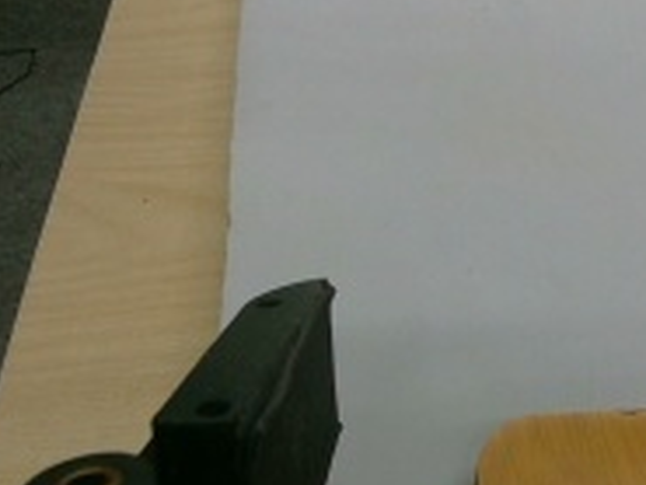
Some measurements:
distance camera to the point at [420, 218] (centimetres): 20.3
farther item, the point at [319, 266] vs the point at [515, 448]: point at [319, 266]
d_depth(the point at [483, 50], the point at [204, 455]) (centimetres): 18.8
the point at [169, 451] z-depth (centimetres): 7.1
